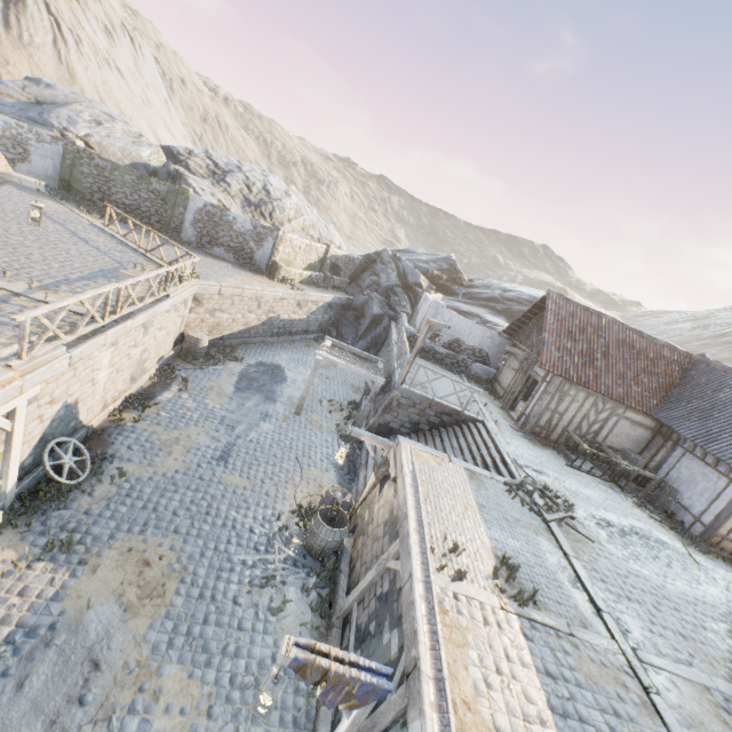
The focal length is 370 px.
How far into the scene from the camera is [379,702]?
566cm

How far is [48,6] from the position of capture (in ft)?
131

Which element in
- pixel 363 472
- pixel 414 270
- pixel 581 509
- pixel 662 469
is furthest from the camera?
pixel 414 270

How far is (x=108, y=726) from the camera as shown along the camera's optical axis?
18.5ft

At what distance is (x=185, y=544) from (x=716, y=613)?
13330 mm

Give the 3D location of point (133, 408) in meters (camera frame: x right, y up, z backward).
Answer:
(-7.88, -1.45, -12.40)

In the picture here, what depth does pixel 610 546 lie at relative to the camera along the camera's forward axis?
400 inches

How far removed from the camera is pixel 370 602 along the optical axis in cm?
764

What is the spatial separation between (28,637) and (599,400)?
61.0 ft

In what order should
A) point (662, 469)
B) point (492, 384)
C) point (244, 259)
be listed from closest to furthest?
point (662, 469), point (492, 384), point (244, 259)

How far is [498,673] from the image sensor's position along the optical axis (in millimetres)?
5379

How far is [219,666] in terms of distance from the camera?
6.90m

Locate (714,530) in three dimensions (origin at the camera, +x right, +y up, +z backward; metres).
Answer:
(11.92, -5.62, -12.53)

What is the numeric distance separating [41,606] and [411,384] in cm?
1213

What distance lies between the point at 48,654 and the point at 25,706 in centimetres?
70

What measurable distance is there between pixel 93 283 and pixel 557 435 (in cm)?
1891

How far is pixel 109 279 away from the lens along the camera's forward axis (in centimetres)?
1295

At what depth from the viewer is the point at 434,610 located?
19.1 ft

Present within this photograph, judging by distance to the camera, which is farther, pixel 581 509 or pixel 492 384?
pixel 492 384

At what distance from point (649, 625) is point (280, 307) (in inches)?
812

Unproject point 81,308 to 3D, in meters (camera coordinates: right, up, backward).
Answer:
(-7.87, 1.60, -10.13)

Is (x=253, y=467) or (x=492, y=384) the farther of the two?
(x=492, y=384)

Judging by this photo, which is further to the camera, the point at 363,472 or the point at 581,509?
the point at 363,472
